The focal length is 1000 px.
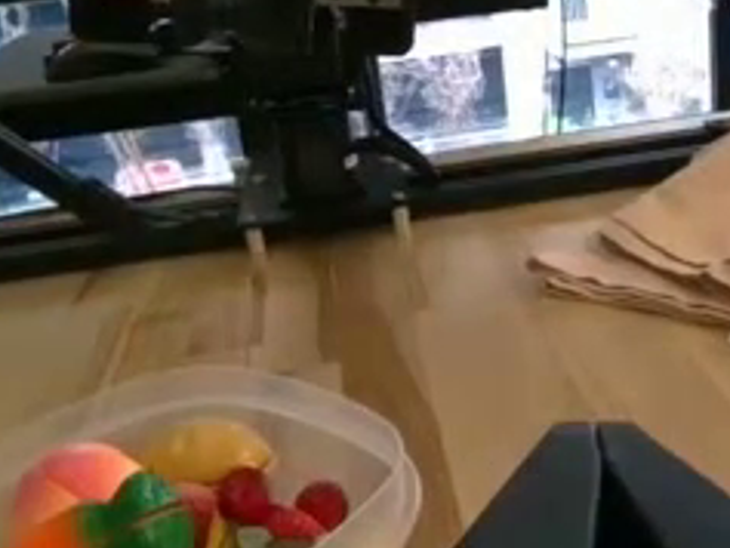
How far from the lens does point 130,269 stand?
0.734m

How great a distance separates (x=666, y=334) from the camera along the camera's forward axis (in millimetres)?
508

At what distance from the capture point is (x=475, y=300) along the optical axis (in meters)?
0.587

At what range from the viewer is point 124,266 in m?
0.744

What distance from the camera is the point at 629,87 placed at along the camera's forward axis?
3763mm

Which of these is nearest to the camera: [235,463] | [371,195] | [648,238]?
[235,463]

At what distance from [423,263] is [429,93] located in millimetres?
3069

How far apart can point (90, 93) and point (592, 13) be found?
115.53 inches

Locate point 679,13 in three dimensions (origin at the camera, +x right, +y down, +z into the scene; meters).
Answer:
(1.181, -0.977, 3.664)

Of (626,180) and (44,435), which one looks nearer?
(44,435)

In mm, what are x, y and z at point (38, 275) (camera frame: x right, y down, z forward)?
(-227, 2, 751)

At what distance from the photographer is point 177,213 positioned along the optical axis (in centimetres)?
76.9

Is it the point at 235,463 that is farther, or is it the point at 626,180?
the point at 626,180

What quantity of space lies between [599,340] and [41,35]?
3.984 feet

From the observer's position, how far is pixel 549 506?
82mm

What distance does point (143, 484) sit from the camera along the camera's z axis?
341 mm

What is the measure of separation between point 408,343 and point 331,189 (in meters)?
0.223

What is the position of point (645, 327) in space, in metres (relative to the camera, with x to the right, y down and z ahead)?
(0.149, 0.029, 0.520)

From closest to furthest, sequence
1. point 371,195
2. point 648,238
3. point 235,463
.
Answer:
point 235,463, point 648,238, point 371,195

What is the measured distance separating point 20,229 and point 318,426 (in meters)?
0.452

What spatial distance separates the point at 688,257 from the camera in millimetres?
571

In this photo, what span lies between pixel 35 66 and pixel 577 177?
0.782 metres
